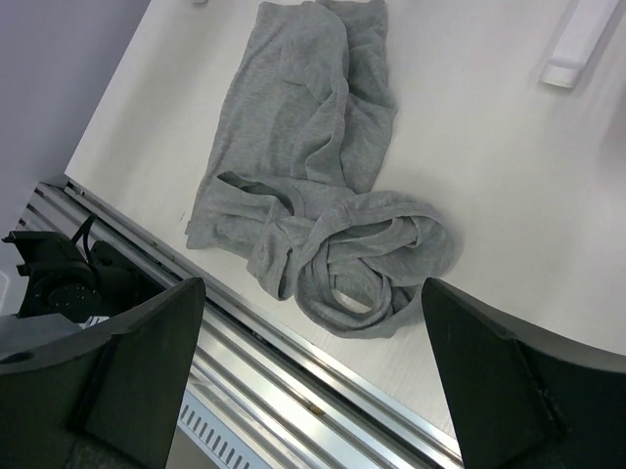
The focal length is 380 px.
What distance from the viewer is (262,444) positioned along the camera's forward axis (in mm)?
390

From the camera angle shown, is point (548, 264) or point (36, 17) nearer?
point (548, 264)

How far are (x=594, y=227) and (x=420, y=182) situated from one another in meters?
0.15

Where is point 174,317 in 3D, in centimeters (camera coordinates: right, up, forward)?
(-4.5, -2.5, 12.0)

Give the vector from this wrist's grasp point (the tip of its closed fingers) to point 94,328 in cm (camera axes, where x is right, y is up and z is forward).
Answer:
(-5.5, -0.4, -5.2)

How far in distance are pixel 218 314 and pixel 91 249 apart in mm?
241

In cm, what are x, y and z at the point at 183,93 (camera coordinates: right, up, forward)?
(-19.2, 20.9, 54.7)

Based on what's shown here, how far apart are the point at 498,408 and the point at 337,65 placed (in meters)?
0.36

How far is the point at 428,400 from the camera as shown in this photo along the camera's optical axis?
336 millimetres

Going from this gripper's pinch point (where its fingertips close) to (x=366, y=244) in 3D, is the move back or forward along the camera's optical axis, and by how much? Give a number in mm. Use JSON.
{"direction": "forward", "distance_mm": 195}

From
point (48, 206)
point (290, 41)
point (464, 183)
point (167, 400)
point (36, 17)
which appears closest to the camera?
point (167, 400)

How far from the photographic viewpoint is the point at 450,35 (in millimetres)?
396

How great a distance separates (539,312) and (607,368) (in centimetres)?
28.8

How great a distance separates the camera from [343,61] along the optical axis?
1.280 ft

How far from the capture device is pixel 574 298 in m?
0.31

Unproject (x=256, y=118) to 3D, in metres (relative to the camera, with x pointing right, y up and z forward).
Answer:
(-0.076, 0.151, 0.481)

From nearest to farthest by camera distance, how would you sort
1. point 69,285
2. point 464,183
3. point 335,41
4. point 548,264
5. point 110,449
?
point 110,449
point 548,264
point 464,183
point 69,285
point 335,41

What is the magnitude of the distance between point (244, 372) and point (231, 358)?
0.02 meters

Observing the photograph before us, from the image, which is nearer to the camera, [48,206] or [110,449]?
[110,449]

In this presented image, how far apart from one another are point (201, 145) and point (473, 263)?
1.219 feet

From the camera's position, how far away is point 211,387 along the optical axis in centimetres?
42.8

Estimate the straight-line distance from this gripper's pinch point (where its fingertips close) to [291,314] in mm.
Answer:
265

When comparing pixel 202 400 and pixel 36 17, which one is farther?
pixel 36 17

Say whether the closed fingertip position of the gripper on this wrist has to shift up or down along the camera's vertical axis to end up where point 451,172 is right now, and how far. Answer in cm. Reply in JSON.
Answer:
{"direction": "up", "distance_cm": 8.3}

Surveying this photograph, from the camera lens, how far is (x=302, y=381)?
0.39 meters

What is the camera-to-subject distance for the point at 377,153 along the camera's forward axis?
1.295 feet

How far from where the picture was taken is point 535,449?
7.6 cm
